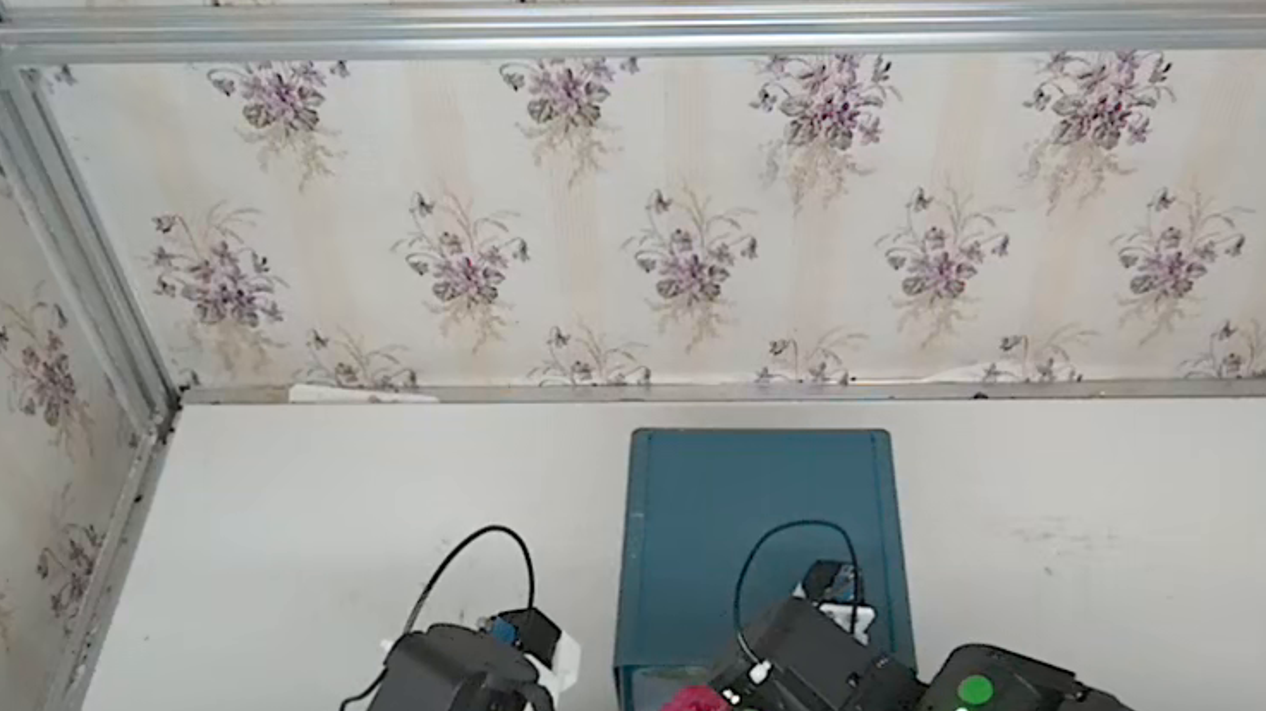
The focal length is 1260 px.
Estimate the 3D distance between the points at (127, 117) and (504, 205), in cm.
31.0
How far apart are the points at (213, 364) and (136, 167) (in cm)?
22.0
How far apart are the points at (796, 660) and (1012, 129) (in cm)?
66.5
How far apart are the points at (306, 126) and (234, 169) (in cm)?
7.5
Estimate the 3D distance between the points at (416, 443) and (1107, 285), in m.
0.687
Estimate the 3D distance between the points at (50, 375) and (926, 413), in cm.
80.2
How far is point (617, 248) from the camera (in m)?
1.146
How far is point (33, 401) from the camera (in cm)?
106.1
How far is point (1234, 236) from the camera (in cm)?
115.8
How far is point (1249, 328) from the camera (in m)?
1.234
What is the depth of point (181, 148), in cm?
105.1
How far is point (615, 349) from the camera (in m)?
1.229
